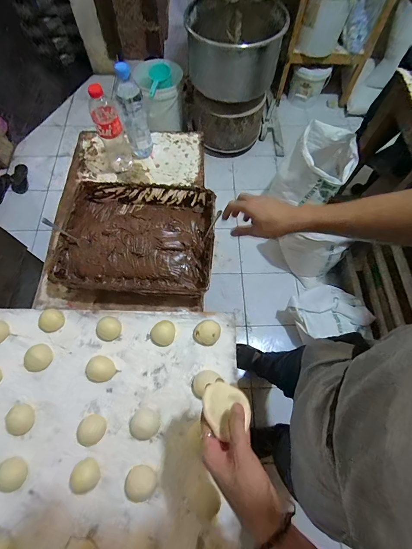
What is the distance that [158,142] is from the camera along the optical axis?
2.830 feet

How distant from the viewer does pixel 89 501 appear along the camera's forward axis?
0.483 meters

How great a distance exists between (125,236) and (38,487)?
52.2cm

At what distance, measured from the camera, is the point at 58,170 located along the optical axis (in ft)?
6.435

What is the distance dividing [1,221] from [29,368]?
1.748m

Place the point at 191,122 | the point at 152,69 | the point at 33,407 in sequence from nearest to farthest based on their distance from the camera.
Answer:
the point at 33,407, the point at 152,69, the point at 191,122

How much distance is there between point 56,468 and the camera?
504 mm

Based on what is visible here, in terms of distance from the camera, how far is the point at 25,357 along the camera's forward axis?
584 millimetres

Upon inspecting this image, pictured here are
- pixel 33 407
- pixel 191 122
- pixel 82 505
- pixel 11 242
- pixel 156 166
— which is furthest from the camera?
pixel 191 122

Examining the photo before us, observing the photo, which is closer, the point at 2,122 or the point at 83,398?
the point at 83,398

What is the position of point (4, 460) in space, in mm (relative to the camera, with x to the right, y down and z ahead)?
(-366, 337, 496)

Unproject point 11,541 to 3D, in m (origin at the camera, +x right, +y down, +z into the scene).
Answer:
(-0.327, 0.449, 0.460)

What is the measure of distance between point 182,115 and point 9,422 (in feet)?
6.547

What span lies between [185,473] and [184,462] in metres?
0.016

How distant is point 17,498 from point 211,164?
35.30 inches

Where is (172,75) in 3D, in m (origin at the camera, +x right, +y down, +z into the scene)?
(-0.207, -1.243, 1.709)

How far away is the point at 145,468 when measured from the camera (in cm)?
50.4

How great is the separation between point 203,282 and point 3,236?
0.933m

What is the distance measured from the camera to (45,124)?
2.114 metres

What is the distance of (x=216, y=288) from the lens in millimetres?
640

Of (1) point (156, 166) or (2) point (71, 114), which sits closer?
(1) point (156, 166)

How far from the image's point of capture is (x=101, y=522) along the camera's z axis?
47.0 centimetres

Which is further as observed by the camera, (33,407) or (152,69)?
(152,69)
